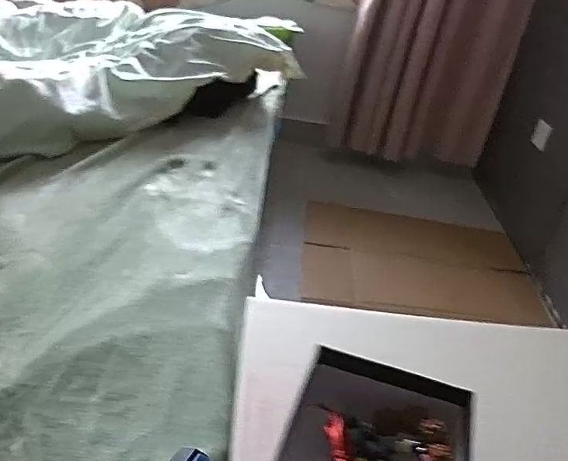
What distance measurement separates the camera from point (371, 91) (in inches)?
63.29

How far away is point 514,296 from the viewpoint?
3.868ft

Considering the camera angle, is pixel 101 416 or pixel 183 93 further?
pixel 183 93

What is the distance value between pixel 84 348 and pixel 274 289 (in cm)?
79.8

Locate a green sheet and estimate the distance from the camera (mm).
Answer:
(19, 315), 352 mm

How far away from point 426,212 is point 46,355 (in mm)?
1375

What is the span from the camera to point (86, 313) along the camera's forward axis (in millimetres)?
362

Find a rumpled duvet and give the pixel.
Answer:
[19,98]

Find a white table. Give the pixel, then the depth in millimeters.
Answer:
(563, 393), 337 millimeters

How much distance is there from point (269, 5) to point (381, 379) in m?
1.598

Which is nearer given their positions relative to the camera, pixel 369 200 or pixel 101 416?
pixel 101 416

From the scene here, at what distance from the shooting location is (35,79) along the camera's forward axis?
0.599 metres

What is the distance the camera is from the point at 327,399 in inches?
11.29

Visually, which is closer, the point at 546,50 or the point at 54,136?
the point at 54,136

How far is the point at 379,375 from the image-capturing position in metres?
0.279

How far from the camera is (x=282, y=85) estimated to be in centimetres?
108.5

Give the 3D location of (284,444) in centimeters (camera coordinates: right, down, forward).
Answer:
(-0.3, 10.9, 23.0)

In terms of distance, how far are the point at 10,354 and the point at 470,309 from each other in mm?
1057

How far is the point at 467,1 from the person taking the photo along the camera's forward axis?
140.5cm

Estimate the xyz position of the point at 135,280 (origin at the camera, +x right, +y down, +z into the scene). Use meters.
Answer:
(-0.132, 0.039, 0.405)
